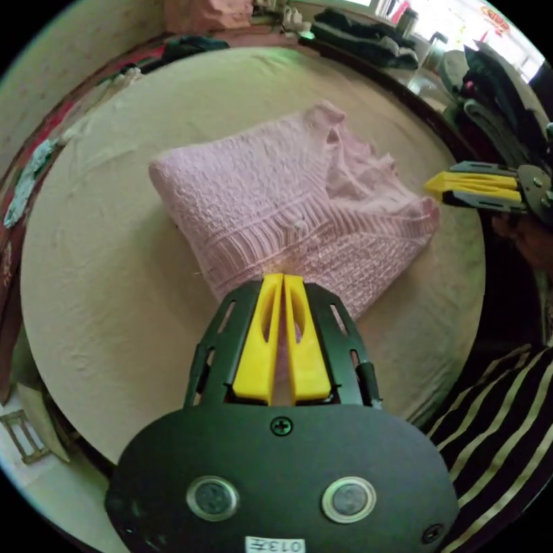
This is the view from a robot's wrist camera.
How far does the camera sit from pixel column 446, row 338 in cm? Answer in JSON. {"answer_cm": 20.5}
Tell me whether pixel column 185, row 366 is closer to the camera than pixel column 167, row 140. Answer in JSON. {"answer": true}
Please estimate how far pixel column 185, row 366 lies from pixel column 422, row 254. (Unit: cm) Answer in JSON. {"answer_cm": 33.0}
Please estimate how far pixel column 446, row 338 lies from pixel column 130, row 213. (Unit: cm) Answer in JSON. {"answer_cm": 48.4}
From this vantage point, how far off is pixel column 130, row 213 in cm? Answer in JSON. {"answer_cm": 20.6}
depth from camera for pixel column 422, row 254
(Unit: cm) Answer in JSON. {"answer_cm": 22.2}
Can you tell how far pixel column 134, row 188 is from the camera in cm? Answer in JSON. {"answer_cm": 21.5}
